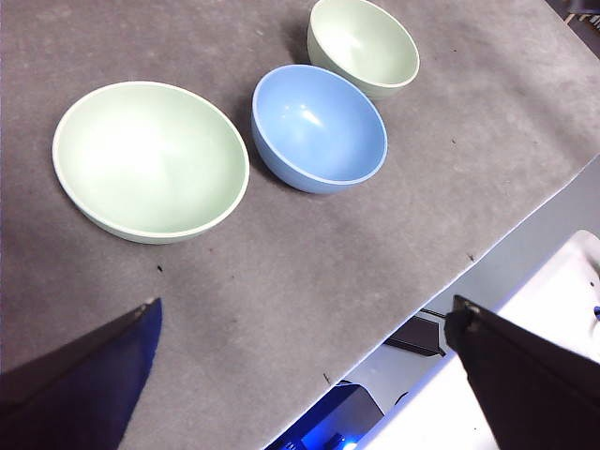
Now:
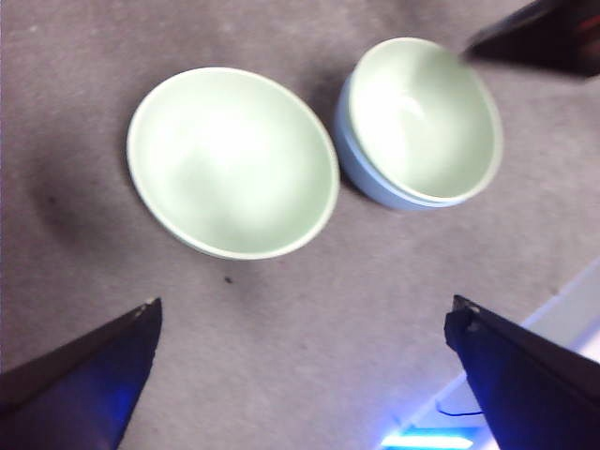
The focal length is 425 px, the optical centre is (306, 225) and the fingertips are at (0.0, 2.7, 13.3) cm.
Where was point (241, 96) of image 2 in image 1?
[160, 105]
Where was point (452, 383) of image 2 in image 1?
[378, 343]
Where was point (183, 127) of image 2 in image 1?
[108, 136]
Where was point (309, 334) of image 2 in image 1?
[240, 309]
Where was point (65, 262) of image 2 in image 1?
[6, 262]
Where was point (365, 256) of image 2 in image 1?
[290, 239]
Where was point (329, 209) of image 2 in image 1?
[245, 186]
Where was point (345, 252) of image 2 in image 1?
[271, 237]
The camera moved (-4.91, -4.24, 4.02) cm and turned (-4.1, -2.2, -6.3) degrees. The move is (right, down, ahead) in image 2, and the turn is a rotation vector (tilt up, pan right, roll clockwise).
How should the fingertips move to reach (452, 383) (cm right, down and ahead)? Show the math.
In image 1: (378, 343)
Lens distortion: small
Corrected for the turn = (378, 343) rotated by (4.1, 2.2, 6.3) degrees = (382, 319)
Disparity in x = 382 - 452 = -70 px
Pixels from centre = 382 - 306 = 76 px
Depth = (focal length * move right - pixels from centre * move ahead) / disparity = (425 * (-4.91) - 76 * 4.02) / (-70) = (-2086.75 - 305.52) / (-70) = -2392.27 / (-70) = 34.2 cm
Right of the camera ≈ 11.6 cm
Down from the camera ≈ 12.7 cm
Offset = (right, down, depth) - fingertips = (11.6, 12.7, 34.2) - (0.0, 2.7, 13.3) = (11.6, 10.0, 20.9) cm
Between the fingers? no
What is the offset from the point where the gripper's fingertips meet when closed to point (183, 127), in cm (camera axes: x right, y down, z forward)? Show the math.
In image 1: (108, 136)
Lens distortion: small
Corrected for the turn = (108, 136) rotated by (4.1, 2.2, 6.3) degrees = (136, 85)
Disparity in x = 136 - 183 = -47 px
Pixels from centre = 136 - 306 = -170 px
Depth = (focal length * move right - pixels from centre * move ahead) / disparity = (425 * (-4.91) - (-170) * 4.02) / (-47) = (-2086.75 - (-683.4)) / (-47) = -1403.35 / (-47) = 29.9 cm
Right of the camera = (x - centre x) * depth / focal length = (183 - 306) * 29.9 / 425 = -8.7 cm
Down from the camera = (y - centre y) * depth / focal length = (127 - 225) * 29.9 / 425 = -6.9 cm
Offset = (right, down, depth) - fingertips = (-8.7, -6.9, 29.9) - (0.0, 2.7, 13.3) = (-8.7, -9.6, 16.6) cm
Between the fingers? no
